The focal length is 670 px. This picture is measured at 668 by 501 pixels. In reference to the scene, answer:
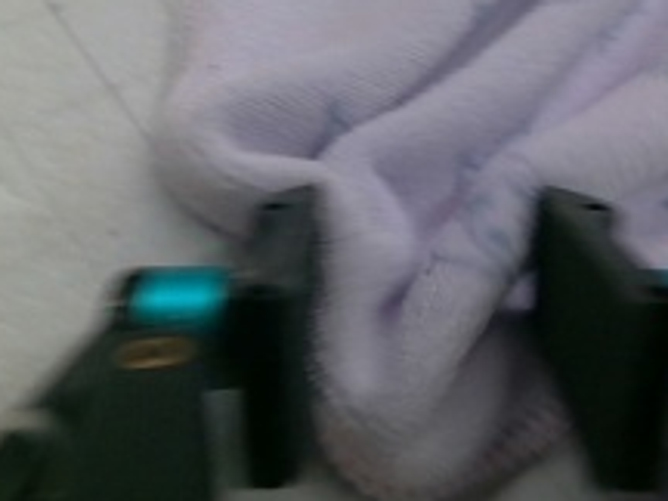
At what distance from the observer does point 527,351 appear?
0.09 meters

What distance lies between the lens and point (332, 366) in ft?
0.28

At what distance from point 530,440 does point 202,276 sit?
0.05m

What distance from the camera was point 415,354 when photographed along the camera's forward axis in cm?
8.6

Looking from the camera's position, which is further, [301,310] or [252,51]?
[252,51]

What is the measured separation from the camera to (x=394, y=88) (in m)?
0.11

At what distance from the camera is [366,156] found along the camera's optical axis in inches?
3.88

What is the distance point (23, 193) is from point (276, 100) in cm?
4.7

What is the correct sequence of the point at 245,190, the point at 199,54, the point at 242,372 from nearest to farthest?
1. the point at 242,372
2. the point at 245,190
3. the point at 199,54

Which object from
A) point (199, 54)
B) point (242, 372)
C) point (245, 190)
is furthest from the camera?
point (199, 54)

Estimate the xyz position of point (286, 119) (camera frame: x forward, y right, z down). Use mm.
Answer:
(101, -7, -20)

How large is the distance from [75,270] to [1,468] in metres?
0.06

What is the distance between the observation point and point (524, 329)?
9.5cm

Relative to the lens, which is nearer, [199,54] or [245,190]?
[245,190]

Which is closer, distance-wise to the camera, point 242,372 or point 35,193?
point 242,372

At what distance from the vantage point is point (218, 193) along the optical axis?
0.317 ft

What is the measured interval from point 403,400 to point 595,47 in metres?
0.08

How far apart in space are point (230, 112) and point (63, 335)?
0.138 ft

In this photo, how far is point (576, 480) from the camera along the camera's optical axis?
0.310 feet

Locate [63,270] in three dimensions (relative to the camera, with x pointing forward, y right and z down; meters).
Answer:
(0.109, -0.043, 0.003)

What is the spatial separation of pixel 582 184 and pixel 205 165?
0.06m

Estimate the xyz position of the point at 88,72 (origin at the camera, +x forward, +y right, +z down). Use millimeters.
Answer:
(127, -46, -34)

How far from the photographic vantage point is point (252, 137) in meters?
0.10
